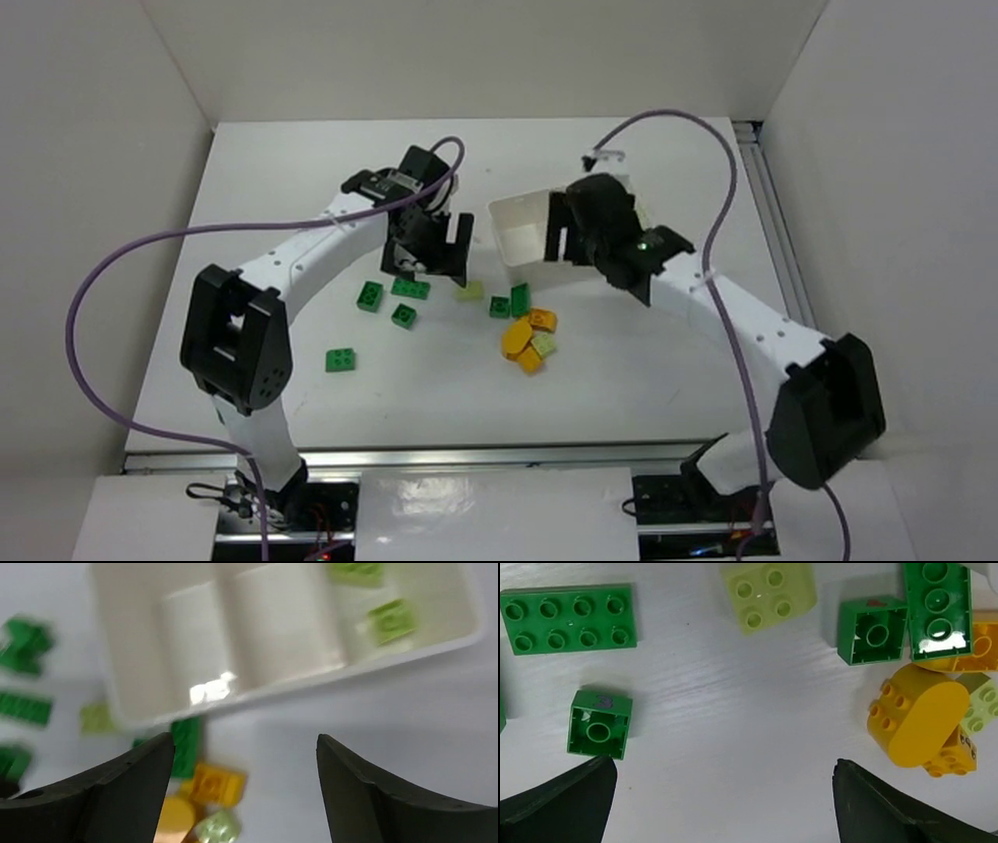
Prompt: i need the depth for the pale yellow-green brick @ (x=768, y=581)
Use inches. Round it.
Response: Approximately 8 inches

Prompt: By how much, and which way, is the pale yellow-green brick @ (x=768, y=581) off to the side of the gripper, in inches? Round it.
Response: 1 inch right

